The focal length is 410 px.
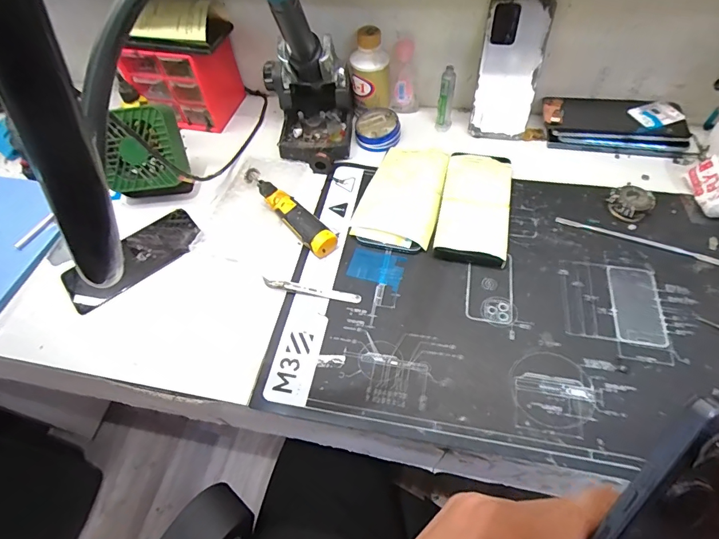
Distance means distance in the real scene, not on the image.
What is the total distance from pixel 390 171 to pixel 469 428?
315mm

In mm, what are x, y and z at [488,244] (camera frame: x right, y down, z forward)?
(142, -28, 456)

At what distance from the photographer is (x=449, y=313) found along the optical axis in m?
0.427

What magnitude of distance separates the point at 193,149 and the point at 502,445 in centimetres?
52.8

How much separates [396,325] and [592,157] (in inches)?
14.21

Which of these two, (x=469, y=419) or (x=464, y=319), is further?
(x=464, y=319)

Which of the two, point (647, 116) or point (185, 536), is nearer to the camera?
point (185, 536)

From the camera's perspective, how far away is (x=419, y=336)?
1.365ft

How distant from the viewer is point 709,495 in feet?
0.498

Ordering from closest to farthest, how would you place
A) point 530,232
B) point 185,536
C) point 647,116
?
1. point 185,536
2. point 530,232
3. point 647,116

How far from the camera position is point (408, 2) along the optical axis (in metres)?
0.515

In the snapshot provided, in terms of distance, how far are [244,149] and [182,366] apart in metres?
0.329

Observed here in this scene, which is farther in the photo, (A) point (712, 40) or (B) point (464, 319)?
(A) point (712, 40)

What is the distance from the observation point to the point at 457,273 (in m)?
0.455

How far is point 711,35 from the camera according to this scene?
0.483 metres

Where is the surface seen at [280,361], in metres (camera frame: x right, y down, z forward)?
(-0.077, 0.090, 0.405)

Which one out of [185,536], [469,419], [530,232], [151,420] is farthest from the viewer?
[151,420]

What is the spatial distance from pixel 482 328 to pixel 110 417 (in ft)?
3.435

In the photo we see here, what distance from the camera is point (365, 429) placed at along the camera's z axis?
0.372m

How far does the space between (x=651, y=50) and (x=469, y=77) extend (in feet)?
0.713

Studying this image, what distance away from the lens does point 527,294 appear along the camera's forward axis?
436 mm

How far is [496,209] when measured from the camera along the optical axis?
480 mm

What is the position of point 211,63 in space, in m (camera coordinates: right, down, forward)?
(-0.200, -0.277, 0.556)
